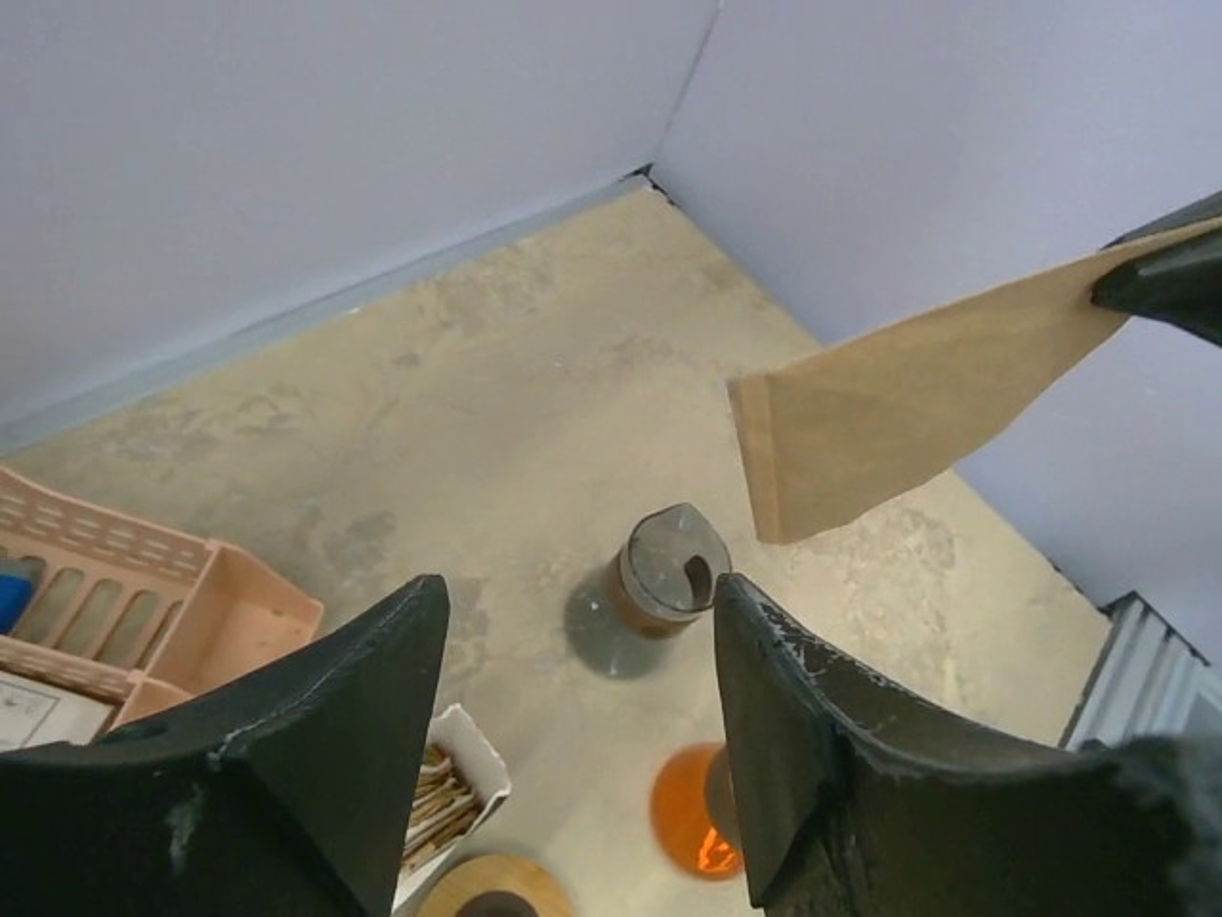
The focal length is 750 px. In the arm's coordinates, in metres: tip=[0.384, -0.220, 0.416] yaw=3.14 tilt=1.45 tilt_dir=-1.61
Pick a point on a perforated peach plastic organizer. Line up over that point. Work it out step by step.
Perforated peach plastic organizer: pixel (146, 616)
Where the gripper would land: (411, 856)
Error right in the picture ≈ -0.189 m
Error up in the picture ≈ 0.130 m
Picture right, in the arm's axes = (cos(yaw), sin(yaw)) = (cos(3.14), sin(3.14)) = (-1.000, 0.002)
Picture up, in the arm's axes = (-sin(yaw), cos(yaw)) = (-0.002, -1.000)
Move = error right × picture right + error up × picture up = -0.189 × (-1.000, 0.002) + 0.130 × (-0.002, -1.000) = (0.189, -0.130) m
Goal = tip + move = (0.384, -0.220) + (0.189, -0.130) = (0.573, -0.350) m
Distance to move = √(0.189² + (-0.130)²) = 0.229 m
Already lined up (within 0.02 m)? 0.229 ≥ 0.02, so no
